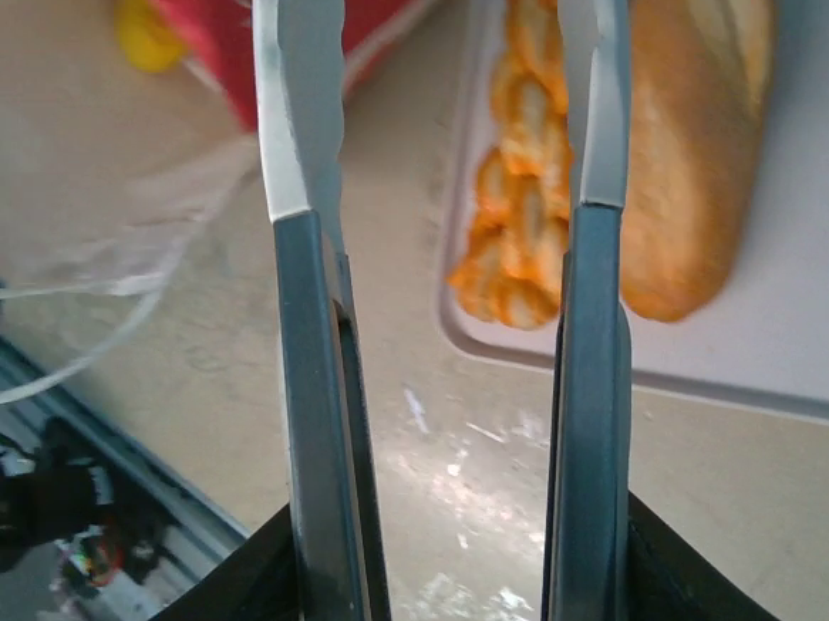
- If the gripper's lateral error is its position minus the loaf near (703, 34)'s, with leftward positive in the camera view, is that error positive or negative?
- positive
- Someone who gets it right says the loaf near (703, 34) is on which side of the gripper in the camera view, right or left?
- right
